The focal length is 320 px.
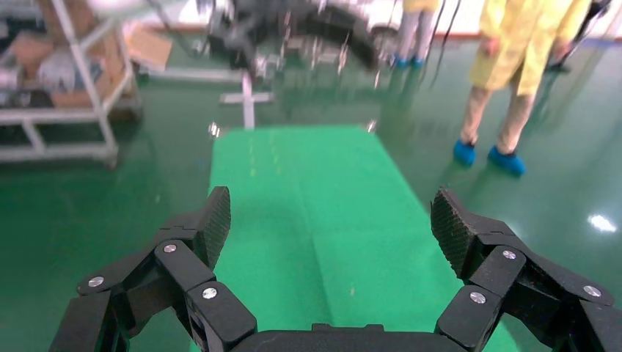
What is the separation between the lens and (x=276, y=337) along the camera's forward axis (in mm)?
74

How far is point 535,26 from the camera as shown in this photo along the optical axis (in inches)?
58.67
